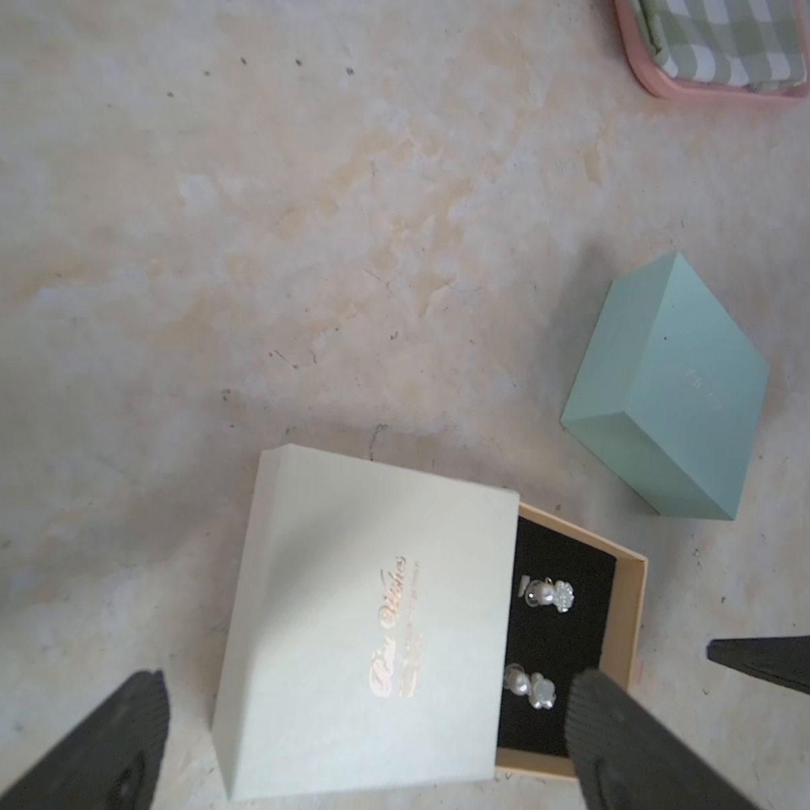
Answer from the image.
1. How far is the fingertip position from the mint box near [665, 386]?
0.197 m.
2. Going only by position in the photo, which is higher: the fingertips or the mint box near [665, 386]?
The mint box near [665, 386].
